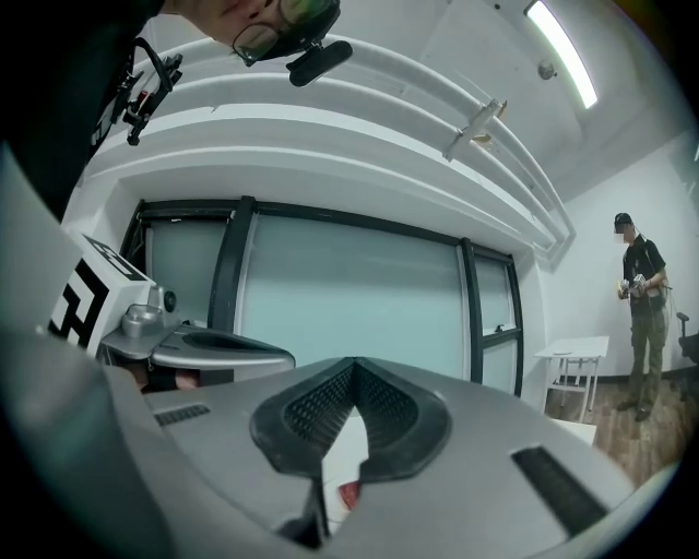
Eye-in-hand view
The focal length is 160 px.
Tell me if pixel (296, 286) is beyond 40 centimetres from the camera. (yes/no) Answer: Yes
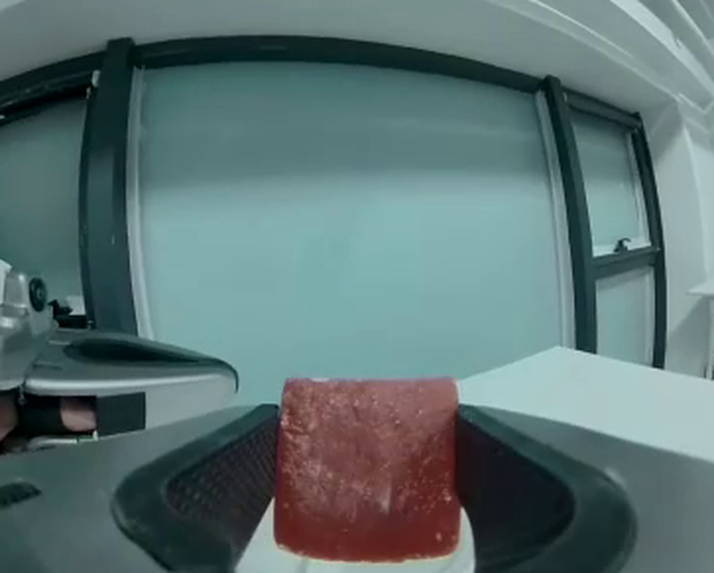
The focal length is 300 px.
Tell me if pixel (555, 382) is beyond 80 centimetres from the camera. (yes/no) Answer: No
